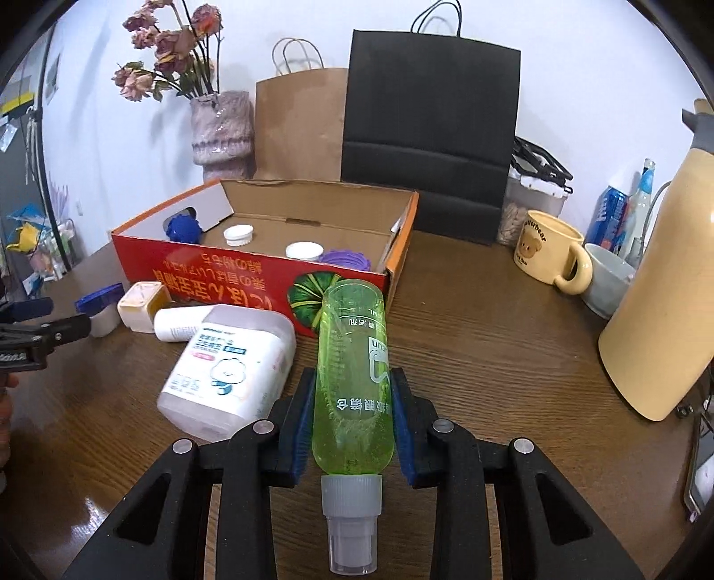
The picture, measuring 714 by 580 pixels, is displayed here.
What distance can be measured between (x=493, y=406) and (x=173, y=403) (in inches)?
7.88

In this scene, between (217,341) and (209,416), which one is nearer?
(209,416)

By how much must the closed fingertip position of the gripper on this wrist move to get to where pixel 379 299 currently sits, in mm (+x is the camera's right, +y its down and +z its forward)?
(12, -38, 3)

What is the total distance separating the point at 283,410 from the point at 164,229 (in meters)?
0.342

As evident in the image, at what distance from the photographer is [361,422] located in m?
0.088

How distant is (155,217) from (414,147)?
37.1 cm

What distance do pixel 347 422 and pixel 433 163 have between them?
1.217ft

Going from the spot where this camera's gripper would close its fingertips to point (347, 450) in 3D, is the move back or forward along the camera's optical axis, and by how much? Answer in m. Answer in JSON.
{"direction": "back", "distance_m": 0.047}

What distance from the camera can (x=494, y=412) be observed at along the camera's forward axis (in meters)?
0.161

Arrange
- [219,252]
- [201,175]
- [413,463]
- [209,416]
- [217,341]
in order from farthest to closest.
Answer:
[201,175]
[219,252]
[217,341]
[209,416]
[413,463]

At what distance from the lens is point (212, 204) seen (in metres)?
0.378

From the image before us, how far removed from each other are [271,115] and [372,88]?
0.704 feet

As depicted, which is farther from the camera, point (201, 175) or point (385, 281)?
point (201, 175)

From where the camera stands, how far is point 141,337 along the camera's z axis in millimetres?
195

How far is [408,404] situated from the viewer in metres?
0.087

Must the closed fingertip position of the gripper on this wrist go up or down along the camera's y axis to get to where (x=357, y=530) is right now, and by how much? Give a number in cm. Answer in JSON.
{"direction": "down", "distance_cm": 3.7}

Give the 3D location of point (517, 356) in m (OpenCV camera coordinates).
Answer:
(0.142, 0.046, 0.203)

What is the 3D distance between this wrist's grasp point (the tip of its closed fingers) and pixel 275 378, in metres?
0.046

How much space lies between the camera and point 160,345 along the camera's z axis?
0.191m

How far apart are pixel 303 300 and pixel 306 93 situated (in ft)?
1.325

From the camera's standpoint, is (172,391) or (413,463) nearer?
(413,463)

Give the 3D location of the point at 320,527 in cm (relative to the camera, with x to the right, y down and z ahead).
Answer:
(-1.7, 11.3, 10.3)

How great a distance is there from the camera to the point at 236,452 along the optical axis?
6.1cm

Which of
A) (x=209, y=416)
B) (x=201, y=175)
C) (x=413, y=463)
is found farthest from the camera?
(x=201, y=175)

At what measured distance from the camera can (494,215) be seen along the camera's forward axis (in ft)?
1.163

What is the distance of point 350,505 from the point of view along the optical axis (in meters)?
0.071

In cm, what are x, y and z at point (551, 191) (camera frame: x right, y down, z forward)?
(29.2, -16.4, 30.1)
